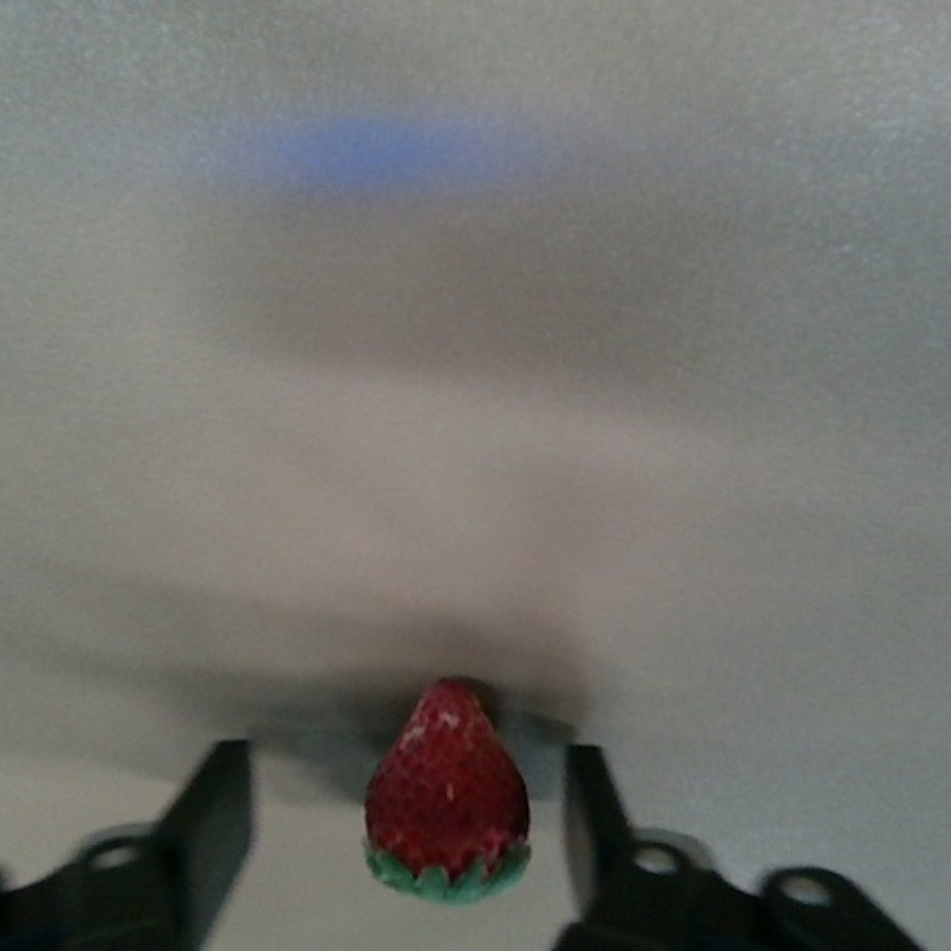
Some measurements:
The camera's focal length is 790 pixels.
What's the lateral misalignment of the strawberry located at (445, 794) relative to the jaws? Measure in inches. Count left as positive. Answer: -0.3
What's the depth of the strawberry located at (445, 794) in this frame? Measure in inches. Answer: 5.2
